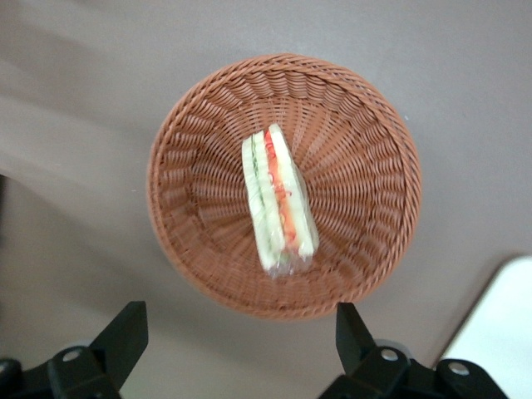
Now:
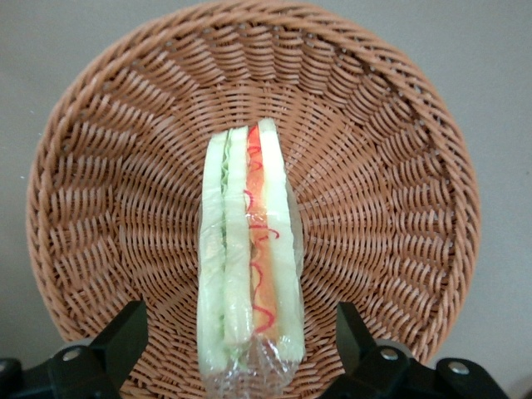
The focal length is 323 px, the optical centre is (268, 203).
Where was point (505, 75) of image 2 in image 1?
[433, 50]
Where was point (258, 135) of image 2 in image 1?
[270, 135]
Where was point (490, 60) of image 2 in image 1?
[419, 43]
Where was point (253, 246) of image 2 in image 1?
[278, 202]
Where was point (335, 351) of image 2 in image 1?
[349, 260]
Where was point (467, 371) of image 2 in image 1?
on the gripper
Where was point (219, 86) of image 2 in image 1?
[239, 107]
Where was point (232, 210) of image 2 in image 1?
[263, 185]
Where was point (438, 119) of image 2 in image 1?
[378, 102]
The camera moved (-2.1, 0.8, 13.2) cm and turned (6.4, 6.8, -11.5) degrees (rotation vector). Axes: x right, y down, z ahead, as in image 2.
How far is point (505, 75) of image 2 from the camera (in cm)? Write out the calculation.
In image 1: (433, 50)
Lens distortion: small
Corrected for the turn = (433, 50) rotated by (-6.4, -6.8, 11.5) degrees = (403, 127)
Disparity in x = 403 - 505 = -102 px
Pixels from centre = 403 - 268 = 135 px
Depth = (focal length * move right - pixels from centre * move ahead) / disparity = (323 * (-2.1) - 135 * 13.2) / (-102) = (-678.3 - 1782) / (-102) = -2460.3 / (-102) = 24.1 cm
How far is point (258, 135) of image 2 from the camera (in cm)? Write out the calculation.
In image 1: (270, 135)
Lens distortion: small
Corrected for the turn = (270, 135) rotated by (-6.4, -6.8, 11.5) degrees = (242, 169)
Disparity in y = 169 - 135 = 34 px
Pixels from centre = 169 - 203 = -34 px
Depth = (focal length * move down - pixels from centre * move ahead) / disparity = (323 * 0.8 - (-34) * 13.2) / 34 = (258.4 - (-448.8)) / 34 = 707.2 / 34 = 20.8 cm
